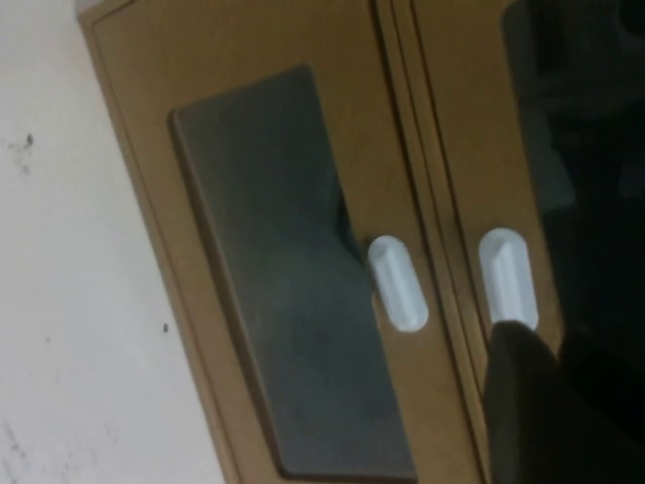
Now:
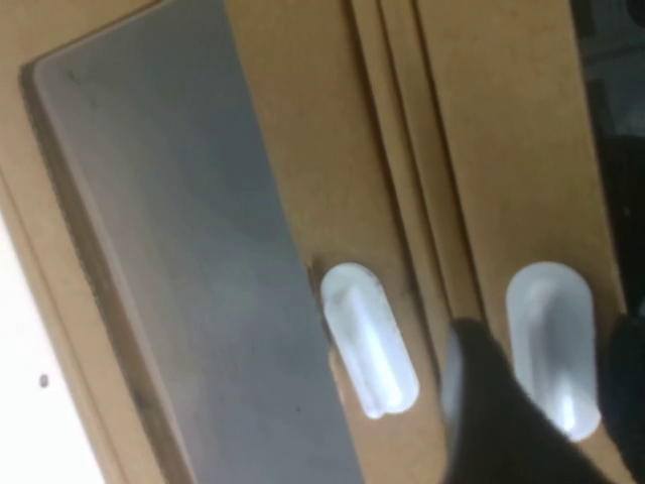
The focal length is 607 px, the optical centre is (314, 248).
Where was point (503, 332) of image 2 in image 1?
[478, 271]
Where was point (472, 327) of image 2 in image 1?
on the gripper
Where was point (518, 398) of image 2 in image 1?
on the gripper
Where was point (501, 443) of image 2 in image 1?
on the gripper
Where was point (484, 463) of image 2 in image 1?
on the gripper
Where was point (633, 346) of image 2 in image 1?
on the gripper
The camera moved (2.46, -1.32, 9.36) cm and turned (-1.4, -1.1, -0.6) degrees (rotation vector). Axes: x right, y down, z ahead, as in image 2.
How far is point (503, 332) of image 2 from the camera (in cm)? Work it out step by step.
In image 1: (478, 271)
Lens distortion: small
Without the rotation = (478, 271) rotated by (1.4, 1.1, 0.6) degrees = (490, 258)
Shift in y = 258 - 332 = -74 px
Pixels from centre = 258 - 248 = 10 px
Depth = (focal length · move down - pixels from centre · move ahead) / shift = (607 · (-1.32) - 10 · 9.36) / (-74) = (-801.24 - 93.6) / (-74) = -894.84 / (-74) = 12.1 cm
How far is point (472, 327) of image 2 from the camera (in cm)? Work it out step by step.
In image 1: it moves with the camera, so can't triangulate
Estimated depth ≈ 11.1 cm
